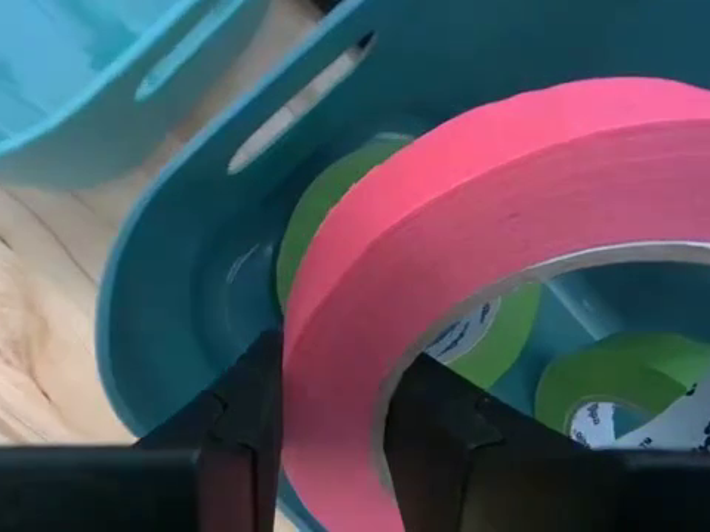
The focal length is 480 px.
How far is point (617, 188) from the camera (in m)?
0.065
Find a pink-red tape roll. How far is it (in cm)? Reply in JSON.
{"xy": [595, 163], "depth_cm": 6.3}
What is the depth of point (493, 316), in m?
0.215
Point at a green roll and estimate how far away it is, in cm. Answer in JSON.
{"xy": [636, 370], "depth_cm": 17.3}
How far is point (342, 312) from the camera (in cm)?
7.5
